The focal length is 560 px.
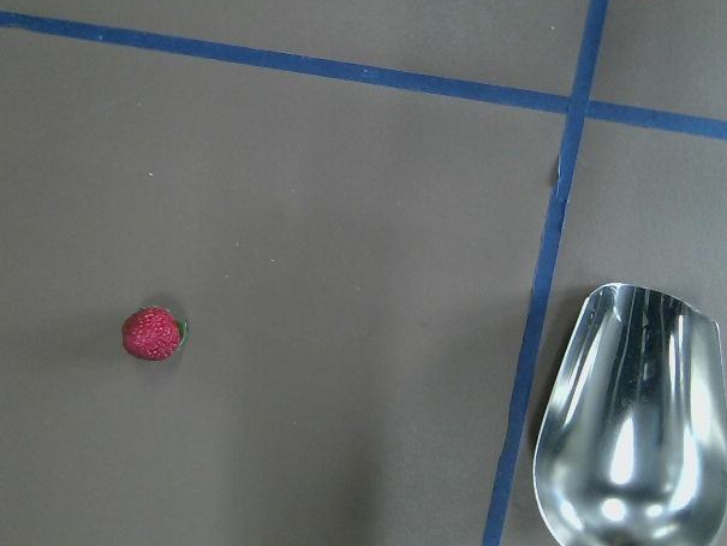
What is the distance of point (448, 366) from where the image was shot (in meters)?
0.323

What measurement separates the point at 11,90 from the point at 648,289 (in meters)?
0.396

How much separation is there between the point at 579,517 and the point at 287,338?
189mm

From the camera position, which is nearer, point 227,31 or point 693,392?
point 693,392

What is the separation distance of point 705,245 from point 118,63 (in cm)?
36.0

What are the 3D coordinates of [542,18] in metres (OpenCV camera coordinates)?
(0.102, -0.145, 0.316)

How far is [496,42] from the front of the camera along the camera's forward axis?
31.9 cm

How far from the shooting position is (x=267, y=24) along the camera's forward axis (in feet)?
1.084

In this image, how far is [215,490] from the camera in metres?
0.336

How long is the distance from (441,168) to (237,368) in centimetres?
16.9

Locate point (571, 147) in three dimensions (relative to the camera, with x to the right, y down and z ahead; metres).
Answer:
(0.118, -0.071, 0.316)

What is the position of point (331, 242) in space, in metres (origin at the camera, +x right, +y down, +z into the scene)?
(-0.019, -0.018, 0.328)

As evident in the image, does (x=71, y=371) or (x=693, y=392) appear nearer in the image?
(x=693, y=392)

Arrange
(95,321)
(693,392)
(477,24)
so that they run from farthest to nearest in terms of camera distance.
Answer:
(95,321), (477,24), (693,392)

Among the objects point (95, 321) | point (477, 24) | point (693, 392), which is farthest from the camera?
point (95, 321)

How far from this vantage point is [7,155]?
345mm

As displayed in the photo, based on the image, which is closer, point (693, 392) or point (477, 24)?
point (693, 392)

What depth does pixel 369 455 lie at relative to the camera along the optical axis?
32.8cm

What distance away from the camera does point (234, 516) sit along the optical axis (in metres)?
0.335

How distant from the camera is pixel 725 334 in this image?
12.21 inches

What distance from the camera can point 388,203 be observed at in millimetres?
325

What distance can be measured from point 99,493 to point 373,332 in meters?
0.197

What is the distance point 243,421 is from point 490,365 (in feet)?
0.495
